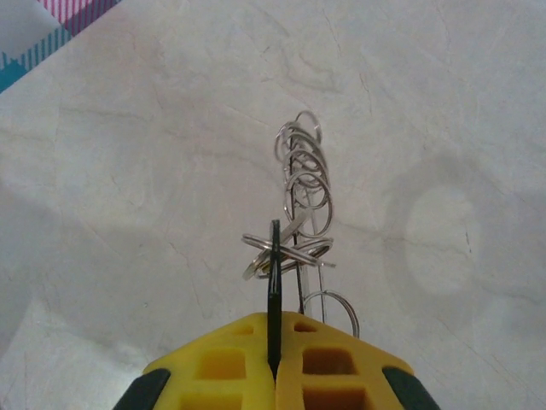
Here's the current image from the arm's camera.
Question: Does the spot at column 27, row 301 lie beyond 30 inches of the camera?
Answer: no

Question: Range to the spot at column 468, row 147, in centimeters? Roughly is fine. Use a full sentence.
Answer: Measured from the camera, the spot at column 468, row 147 is 31 centimeters away.

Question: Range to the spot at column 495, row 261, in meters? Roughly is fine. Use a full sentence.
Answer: Looking through the camera, the spot at column 495, row 261 is about 0.28 meters away.

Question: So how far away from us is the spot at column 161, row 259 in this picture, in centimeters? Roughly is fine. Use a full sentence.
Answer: The camera is separated from the spot at column 161, row 259 by 34 centimeters.

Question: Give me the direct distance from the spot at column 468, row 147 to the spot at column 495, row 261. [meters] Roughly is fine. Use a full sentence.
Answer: Measured point to point, the spot at column 468, row 147 and the spot at column 495, row 261 are 0.11 meters apart.

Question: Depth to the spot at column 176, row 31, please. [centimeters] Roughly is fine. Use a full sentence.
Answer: The spot at column 176, row 31 is at a depth of 43 centimeters.

